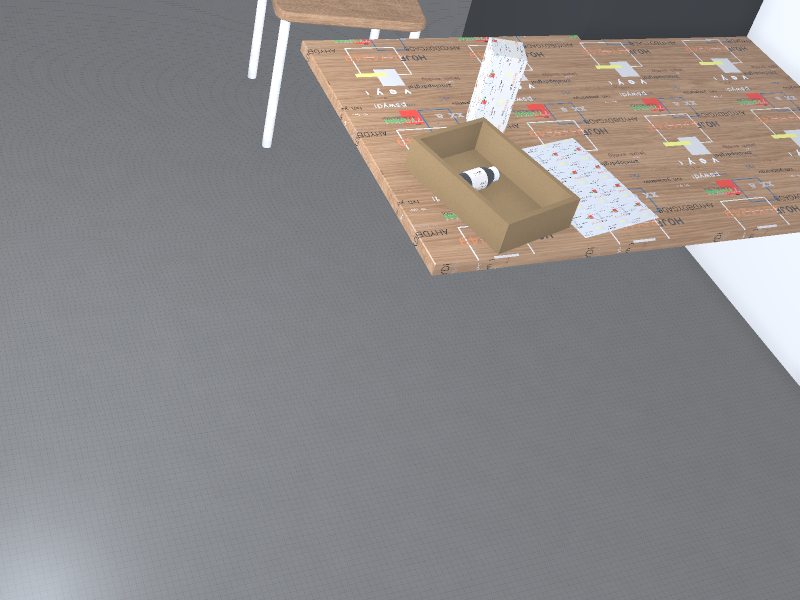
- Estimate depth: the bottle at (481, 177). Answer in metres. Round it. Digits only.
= 2.3
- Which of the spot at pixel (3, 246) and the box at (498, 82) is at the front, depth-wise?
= box at (498, 82)
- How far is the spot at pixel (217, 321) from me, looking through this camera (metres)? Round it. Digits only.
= 2.8
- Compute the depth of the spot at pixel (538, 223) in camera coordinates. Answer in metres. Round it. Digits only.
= 2.2
